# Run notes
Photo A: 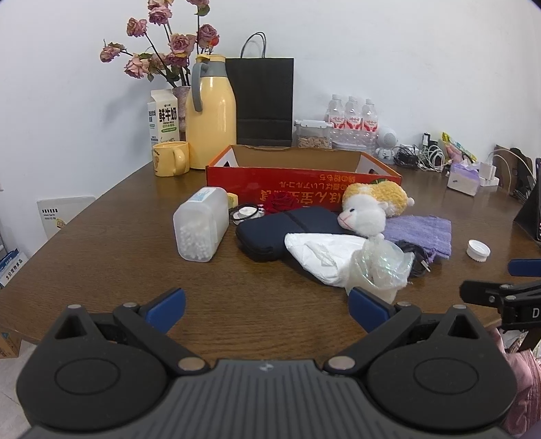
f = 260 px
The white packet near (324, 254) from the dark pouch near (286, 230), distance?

~2.4 in

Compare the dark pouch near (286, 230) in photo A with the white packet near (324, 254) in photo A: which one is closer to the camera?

The white packet

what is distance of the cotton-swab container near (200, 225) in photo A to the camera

~10.7 in

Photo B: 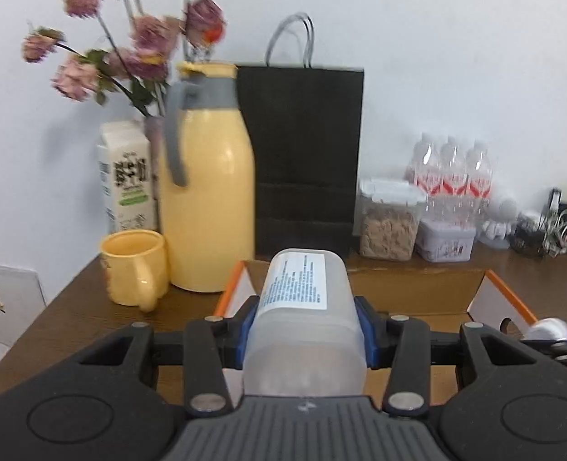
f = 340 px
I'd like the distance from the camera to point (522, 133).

~24.6 in

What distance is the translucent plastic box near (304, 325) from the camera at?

~4.1 in

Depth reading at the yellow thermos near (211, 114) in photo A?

~23.4 in

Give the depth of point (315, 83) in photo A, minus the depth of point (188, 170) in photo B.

15.3 in

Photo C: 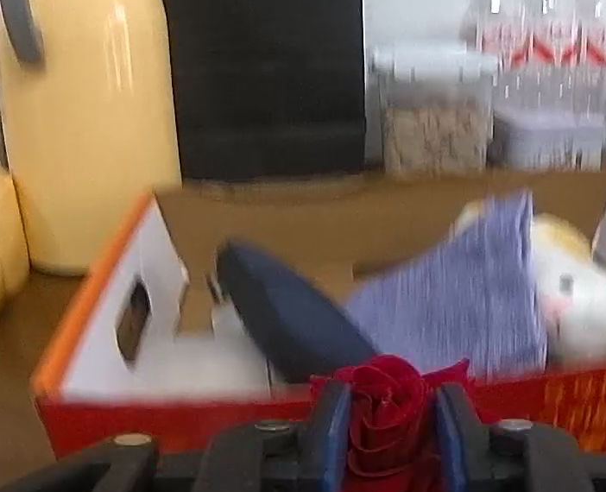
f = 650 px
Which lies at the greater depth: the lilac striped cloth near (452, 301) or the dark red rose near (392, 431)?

The lilac striped cloth

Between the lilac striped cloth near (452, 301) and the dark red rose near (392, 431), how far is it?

~7.5 in

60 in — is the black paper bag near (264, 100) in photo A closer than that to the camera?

Yep

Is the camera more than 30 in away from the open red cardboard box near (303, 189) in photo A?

Nope

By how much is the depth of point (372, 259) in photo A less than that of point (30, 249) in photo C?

10.6 in

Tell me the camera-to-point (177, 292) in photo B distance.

~18.3 in

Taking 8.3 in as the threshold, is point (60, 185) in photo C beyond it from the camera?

Yep

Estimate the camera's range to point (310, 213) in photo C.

~16.8 in

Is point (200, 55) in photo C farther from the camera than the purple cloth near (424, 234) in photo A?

Yep

